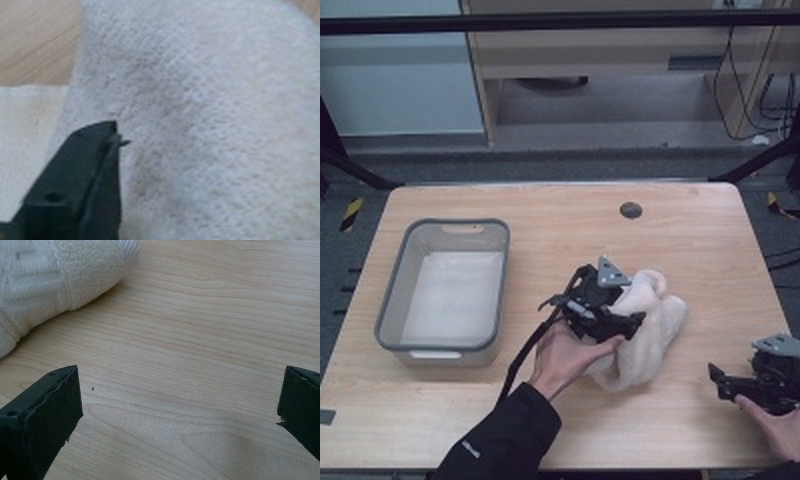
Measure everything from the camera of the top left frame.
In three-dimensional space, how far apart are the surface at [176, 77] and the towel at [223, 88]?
13 millimetres
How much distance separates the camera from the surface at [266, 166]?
86 millimetres
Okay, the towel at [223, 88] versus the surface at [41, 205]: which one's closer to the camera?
the surface at [41, 205]
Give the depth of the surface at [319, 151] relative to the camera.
89 millimetres
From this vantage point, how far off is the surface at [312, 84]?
100 millimetres
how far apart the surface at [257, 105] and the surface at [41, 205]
46 millimetres
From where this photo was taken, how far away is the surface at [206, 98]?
96 millimetres
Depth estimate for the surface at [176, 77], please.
104 millimetres
